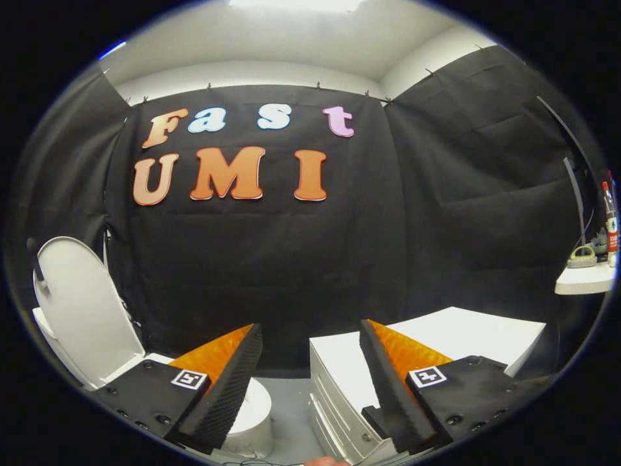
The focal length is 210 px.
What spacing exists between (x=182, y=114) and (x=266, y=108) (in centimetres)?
58.9

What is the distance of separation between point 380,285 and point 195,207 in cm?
111.2

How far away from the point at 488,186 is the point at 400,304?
896 mm

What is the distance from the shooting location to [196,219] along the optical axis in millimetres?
986

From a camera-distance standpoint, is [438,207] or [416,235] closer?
[438,207]

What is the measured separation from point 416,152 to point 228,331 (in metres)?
1.623

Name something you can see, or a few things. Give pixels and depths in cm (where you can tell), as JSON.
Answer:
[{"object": "white toilet", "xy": [251, 414]}, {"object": "toilet lid", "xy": [83, 307]}, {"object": "white box", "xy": [462, 336], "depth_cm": 33.2}, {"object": "small white shelf", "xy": [585, 279]}, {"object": "black cloth wall", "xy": [281, 259], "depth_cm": 104.5}, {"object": "bottle", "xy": [610, 223]}]

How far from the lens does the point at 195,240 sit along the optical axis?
0.982 metres

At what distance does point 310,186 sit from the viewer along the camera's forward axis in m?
1.096

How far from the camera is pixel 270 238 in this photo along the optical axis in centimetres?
104.4

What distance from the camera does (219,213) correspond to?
100.7 cm

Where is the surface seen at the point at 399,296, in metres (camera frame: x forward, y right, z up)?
(1.113, 0.522, -0.424)

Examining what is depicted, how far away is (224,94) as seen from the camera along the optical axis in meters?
1.090

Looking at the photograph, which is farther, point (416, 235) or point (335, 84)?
point (335, 84)

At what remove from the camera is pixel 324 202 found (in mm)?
1105

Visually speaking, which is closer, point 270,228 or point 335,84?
point 270,228

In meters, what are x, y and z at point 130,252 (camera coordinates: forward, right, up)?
(0.963, -1.118, -0.124)

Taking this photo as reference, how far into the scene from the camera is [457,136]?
0.829 meters
